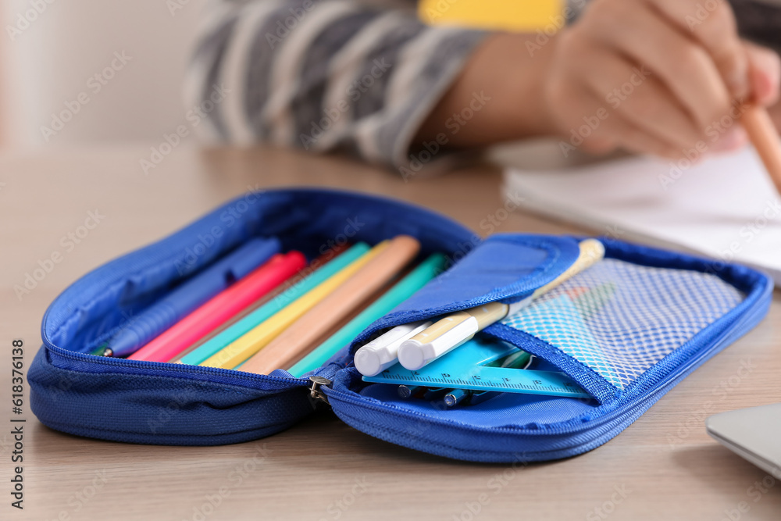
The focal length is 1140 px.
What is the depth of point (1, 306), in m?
0.477
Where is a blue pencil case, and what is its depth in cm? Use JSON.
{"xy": [509, 265], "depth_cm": 41.4}
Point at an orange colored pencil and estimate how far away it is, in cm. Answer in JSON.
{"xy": [333, 307], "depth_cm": 41.7}
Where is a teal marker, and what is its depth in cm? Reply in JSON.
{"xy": [273, 305], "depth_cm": 43.0}
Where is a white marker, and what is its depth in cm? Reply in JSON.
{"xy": [483, 315], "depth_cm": 37.5}
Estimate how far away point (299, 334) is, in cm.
39.8
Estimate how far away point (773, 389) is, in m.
0.395
